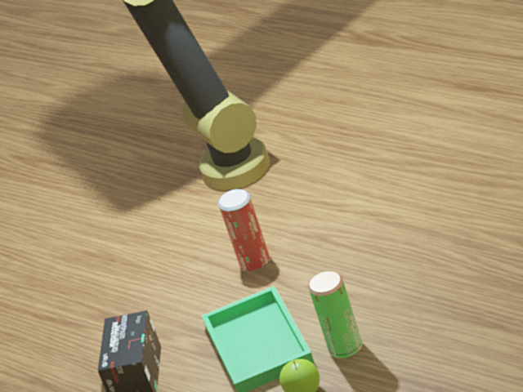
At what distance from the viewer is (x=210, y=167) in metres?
3.361

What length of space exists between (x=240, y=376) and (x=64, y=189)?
0.709 meters

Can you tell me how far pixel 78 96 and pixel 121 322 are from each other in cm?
85.8

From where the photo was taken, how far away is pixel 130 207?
3.390 m

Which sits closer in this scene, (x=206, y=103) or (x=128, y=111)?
(x=206, y=103)

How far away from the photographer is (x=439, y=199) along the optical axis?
3167 mm

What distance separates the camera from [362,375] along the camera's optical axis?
9.401 feet

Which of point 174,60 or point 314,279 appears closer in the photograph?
point 314,279

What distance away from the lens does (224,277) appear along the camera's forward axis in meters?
3.151

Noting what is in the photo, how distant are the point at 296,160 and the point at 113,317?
52.7cm

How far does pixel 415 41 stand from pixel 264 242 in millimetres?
645

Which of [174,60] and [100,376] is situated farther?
[174,60]

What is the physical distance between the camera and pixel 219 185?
3.346 meters

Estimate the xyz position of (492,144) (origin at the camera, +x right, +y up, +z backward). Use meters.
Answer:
(0.390, 0.088, -3.254)

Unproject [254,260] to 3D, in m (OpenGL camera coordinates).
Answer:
(-0.011, -0.104, -3.126)

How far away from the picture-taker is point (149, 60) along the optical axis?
3.787 meters

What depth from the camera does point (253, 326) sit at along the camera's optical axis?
119.01 inches
